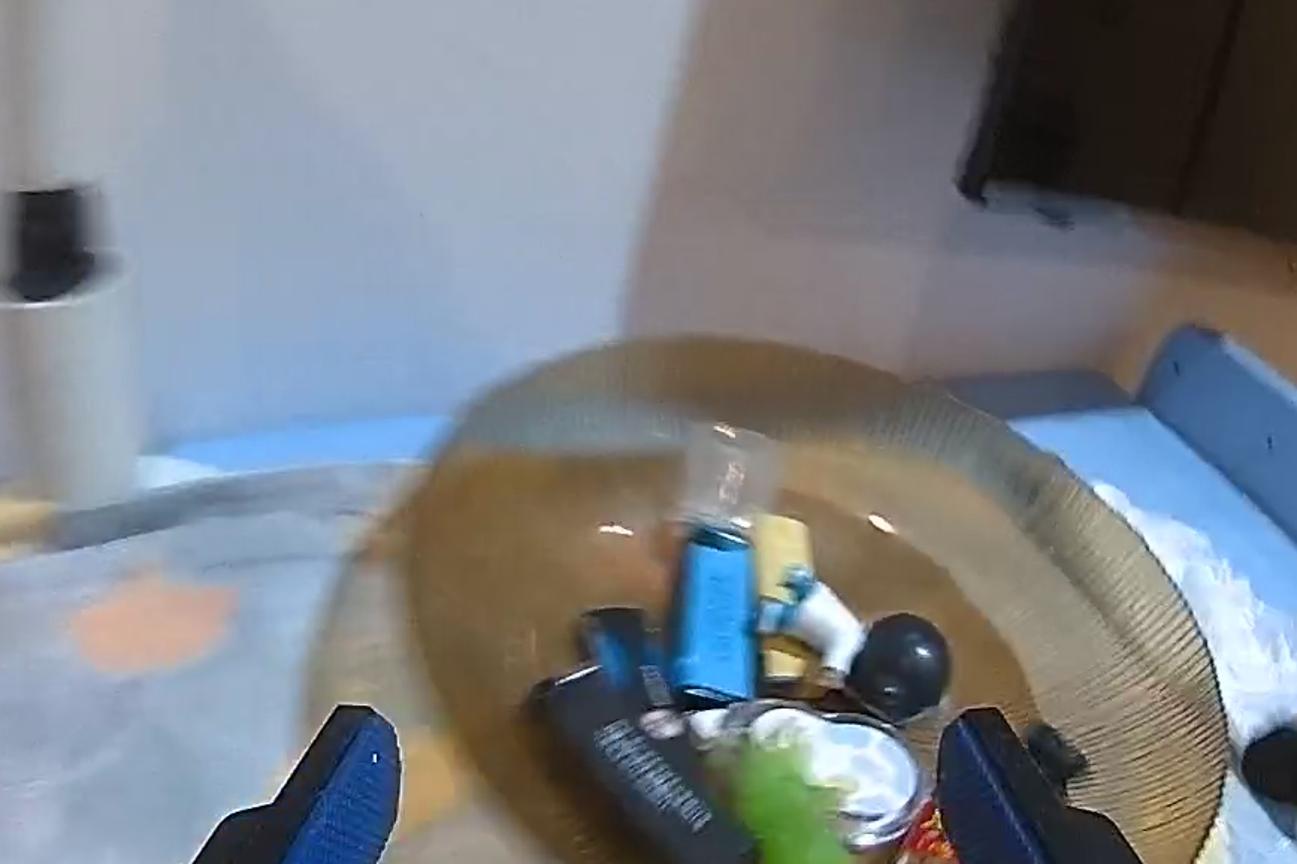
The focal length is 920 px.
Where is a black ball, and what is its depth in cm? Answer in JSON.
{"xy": [900, 661], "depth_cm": 29.8}
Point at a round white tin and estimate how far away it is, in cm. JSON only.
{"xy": [855, 754], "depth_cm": 28.1}
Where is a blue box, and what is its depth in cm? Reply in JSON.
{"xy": [713, 616], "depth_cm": 31.9}
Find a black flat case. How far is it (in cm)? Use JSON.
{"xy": [649, 791], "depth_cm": 24.7}
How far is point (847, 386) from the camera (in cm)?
37.7
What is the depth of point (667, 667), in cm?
30.1
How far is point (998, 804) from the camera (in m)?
0.091
